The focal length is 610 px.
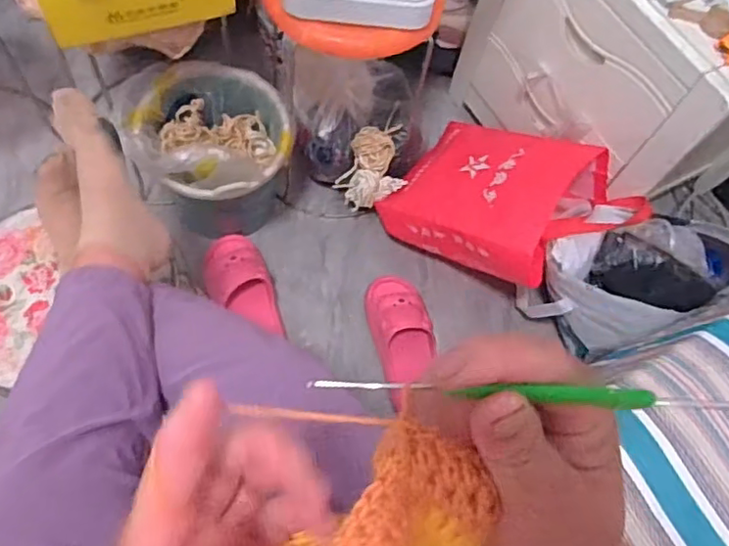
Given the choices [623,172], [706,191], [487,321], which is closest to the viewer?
[623,172]

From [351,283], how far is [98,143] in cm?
57.8

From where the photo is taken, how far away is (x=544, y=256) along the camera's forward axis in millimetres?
1025

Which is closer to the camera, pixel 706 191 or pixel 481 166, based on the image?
pixel 481 166

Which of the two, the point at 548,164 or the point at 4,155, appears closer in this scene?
the point at 548,164

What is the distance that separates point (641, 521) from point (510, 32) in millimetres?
917

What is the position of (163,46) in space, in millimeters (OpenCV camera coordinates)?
(-299, -337, 902)

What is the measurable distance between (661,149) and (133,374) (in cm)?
84.6

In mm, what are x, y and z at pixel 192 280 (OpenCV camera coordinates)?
(-328, 14, 1158)

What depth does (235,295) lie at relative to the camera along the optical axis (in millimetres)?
1050

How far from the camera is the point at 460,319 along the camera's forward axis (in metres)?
1.174

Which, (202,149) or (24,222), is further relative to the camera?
(202,149)

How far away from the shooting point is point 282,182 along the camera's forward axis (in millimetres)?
1158

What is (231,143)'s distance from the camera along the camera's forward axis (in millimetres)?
1067

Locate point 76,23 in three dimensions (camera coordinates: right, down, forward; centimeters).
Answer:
(-36.9, -32.0, 77.9)

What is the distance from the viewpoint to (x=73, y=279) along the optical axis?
628mm

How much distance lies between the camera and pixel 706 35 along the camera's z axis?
0.880m

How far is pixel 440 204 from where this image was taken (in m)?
1.076

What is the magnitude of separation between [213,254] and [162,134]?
0.762 ft

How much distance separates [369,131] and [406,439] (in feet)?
3.300

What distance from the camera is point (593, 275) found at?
3.289ft

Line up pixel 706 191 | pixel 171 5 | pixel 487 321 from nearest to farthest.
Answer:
1. pixel 171 5
2. pixel 487 321
3. pixel 706 191

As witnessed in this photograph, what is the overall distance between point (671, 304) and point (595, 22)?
0.475 metres
